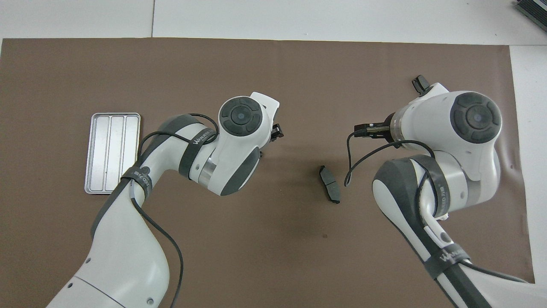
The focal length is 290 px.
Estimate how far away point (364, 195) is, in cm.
86.9
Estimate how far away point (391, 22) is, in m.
0.943
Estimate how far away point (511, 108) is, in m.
0.897
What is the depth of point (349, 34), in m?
0.939
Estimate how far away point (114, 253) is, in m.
0.368
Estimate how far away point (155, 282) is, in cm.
37.2
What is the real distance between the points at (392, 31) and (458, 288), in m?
0.819
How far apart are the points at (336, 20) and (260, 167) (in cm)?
53.4
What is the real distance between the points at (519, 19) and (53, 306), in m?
1.360
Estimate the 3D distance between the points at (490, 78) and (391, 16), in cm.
36.7
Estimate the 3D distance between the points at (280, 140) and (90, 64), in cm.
64.8
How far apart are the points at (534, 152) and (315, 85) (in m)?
0.694
